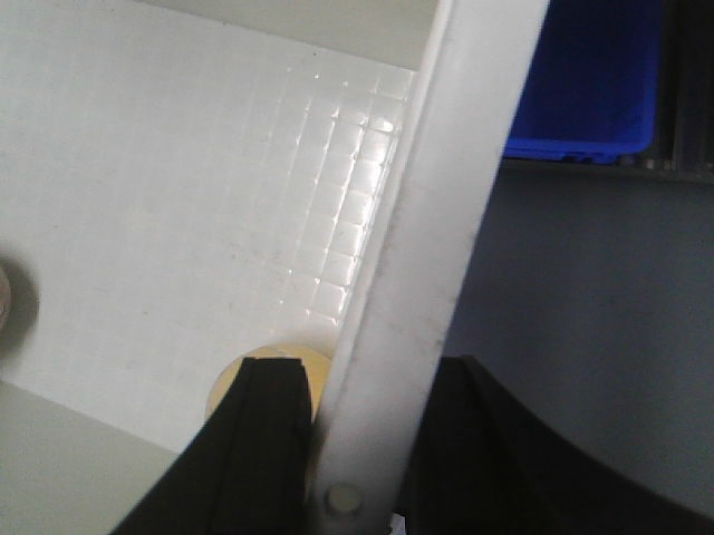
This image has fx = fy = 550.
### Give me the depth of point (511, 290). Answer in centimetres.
About 95.2 cm.

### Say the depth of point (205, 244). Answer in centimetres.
It's 34.1 cm away.

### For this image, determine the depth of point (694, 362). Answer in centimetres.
Maybe 94.2 cm.

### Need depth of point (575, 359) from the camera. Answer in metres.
The depth is 0.961 m.

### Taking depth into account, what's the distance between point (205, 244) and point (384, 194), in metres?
0.273 m or so.

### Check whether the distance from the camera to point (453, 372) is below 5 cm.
no

